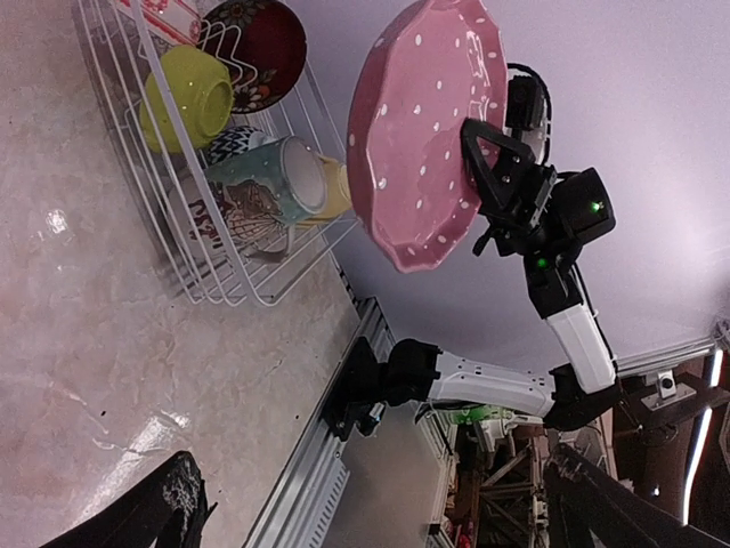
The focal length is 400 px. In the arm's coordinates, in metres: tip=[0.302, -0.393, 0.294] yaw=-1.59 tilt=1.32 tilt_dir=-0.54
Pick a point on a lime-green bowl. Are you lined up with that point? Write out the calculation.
Lime-green bowl: at (199, 80)
Going straight down, the gripper lands at: (31, 441)
Gap right in the picture ≈ -0.008 m (measured parallel to the ground, though from here the point appears right of the landing spot)
Gap up in the picture ≈ 0.304 m
Picture right, in the arm's axes = (cos(yaw), sin(yaw)) = (cos(-1.59), sin(-1.59)) = (-0.019, -1.000)
Picture up, in the arm's axes = (-sin(yaw), cos(yaw)) = (1.000, -0.019)
Move = gap right * picture right + gap up * picture up = -0.008 * (-0.019, -1.000) + 0.304 * (1.000, -0.019) = (0.304, 0.002) m
New position = tip + move = (0.302, -0.393) + (0.304, 0.002) = (0.606, -0.391) m
Length of the move = sqrt(0.304^2 + 0.002^2) = 0.304 m
Lined up (within 0.02 m)? 0.304 >= 0.02, so no
